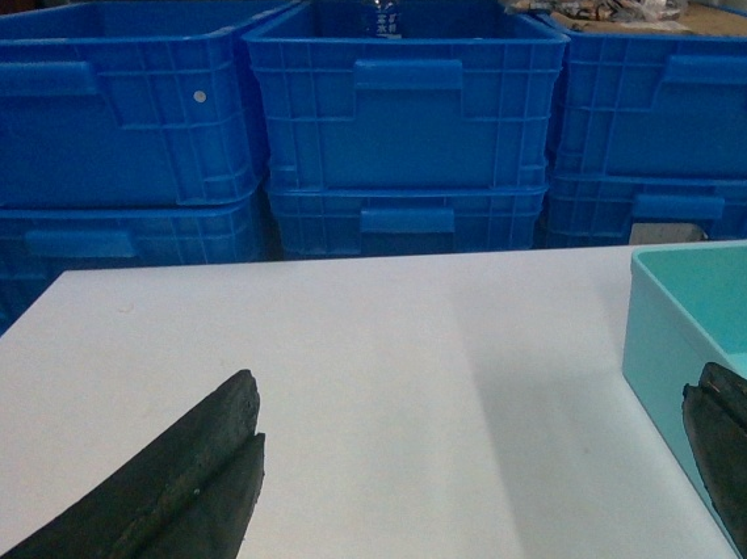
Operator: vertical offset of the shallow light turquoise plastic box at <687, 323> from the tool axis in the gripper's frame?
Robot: down: 0.114 metres
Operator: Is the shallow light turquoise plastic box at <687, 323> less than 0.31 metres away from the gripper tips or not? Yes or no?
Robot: yes
